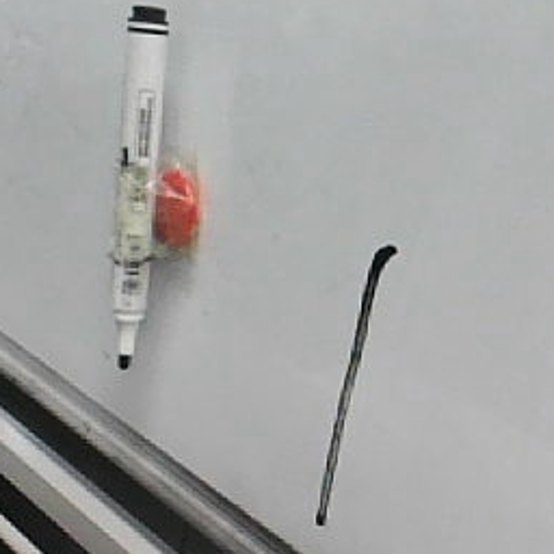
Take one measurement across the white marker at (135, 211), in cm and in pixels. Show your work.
Actual size ≈ 13.9 cm
Opposite edges: (125, 369), (149, 8)
Apparent size = √((149 - 125)² + (369 - 8)²) = 362 px
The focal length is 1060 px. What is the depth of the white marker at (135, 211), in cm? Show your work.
Depth = focal length · actual size / apparent size = 1060 · 13.9 / 362 = 40.7 cm
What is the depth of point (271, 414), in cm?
39.8
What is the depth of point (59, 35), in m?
0.465
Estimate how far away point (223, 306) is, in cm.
40.8
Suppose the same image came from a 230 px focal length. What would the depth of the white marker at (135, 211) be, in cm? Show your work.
Depth = focal length · actual size / apparent size = 230 · 13.9 / 362 = 8.8 cm
